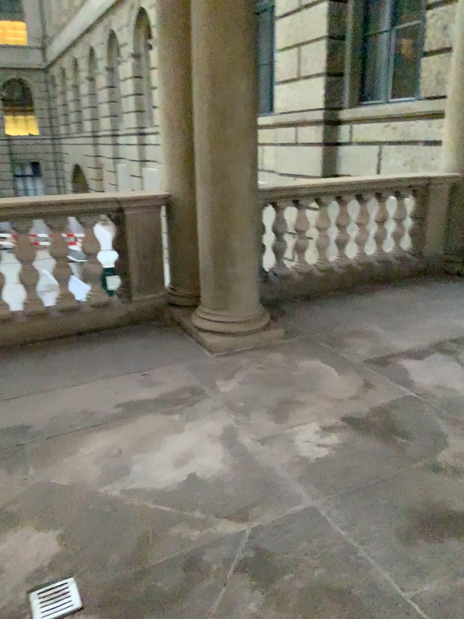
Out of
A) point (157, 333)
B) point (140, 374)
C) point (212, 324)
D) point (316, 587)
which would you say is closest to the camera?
point (316, 587)

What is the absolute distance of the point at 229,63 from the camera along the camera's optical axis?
9.98 feet

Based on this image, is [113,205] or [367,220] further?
[367,220]

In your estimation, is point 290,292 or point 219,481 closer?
point 219,481

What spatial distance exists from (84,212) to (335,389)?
213cm

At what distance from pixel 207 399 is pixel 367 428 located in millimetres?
864

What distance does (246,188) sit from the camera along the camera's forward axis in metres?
3.31

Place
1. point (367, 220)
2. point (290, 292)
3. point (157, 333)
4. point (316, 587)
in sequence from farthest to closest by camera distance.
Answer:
point (367, 220) → point (290, 292) → point (157, 333) → point (316, 587)

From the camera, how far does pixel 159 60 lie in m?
3.61

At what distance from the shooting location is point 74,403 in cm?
281

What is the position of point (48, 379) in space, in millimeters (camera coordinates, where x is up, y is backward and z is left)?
(-465, -3100, 1104)

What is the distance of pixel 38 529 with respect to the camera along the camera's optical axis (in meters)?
1.90

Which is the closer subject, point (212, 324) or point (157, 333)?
point (212, 324)

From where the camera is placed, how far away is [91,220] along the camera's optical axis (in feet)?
12.2

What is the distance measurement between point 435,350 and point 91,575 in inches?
100

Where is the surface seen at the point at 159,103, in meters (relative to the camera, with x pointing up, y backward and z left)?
(1.44, -3.72, 0.52)

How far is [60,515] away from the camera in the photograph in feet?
6.46

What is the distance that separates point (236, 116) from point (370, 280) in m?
2.39

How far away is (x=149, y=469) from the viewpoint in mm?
2238

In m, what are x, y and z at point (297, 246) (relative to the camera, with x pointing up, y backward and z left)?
(0.51, -4.63, -0.60)

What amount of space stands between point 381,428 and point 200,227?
1.68m

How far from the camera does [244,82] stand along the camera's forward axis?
309 cm

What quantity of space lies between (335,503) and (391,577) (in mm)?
376
